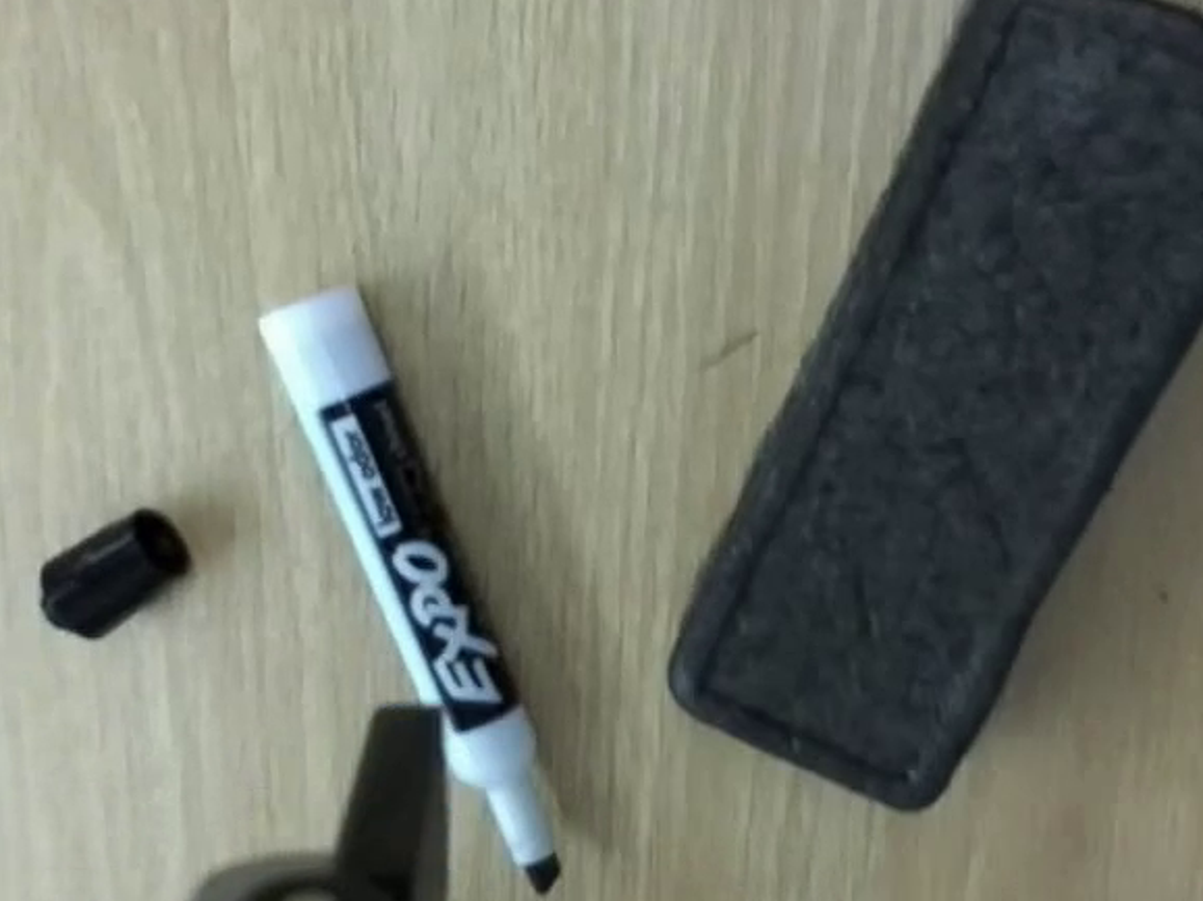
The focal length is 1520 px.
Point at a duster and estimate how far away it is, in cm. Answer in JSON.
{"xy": [987, 391], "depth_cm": 21.5}
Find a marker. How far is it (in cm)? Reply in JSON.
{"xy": [412, 557], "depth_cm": 26.8}
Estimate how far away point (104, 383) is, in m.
0.29
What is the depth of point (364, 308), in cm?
26.7
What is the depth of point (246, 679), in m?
0.30
